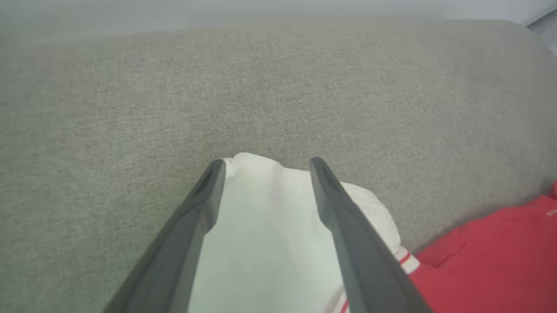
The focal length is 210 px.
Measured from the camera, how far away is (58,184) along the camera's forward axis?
127 millimetres

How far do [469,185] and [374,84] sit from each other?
137 mm

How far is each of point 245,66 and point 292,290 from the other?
0.18 meters

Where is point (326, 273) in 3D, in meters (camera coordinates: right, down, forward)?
(0.033, 0.083, 0.139)

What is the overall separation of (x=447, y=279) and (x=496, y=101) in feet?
0.77

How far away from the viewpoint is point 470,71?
263 mm

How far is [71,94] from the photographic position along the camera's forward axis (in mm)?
148

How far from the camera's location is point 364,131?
19.1cm

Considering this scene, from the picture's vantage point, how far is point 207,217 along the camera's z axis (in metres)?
0.08

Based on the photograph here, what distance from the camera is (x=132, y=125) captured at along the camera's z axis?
0.489 ft

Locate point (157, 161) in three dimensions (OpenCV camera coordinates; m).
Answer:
(-0.082, 0.008, 0.144)

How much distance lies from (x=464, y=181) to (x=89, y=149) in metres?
0.32

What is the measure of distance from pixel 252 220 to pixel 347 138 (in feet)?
0.34

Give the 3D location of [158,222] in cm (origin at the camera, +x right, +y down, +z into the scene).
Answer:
(-7.5, 4.7, 13.3)

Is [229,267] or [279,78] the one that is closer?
[229,267]

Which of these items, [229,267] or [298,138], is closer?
[229,267]

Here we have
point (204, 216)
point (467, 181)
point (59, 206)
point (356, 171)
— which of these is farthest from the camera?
point (467, 181)

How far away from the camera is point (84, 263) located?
0.12m

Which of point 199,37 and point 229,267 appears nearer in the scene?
point 229,267

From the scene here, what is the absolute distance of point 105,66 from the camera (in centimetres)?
16.1

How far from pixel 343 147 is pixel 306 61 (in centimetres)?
9.1

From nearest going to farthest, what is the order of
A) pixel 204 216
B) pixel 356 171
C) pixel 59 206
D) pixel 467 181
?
pixel 204 216
pixel 59 206
pixel 356 171
pixel 467 181

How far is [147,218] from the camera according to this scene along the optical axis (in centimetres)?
13.2
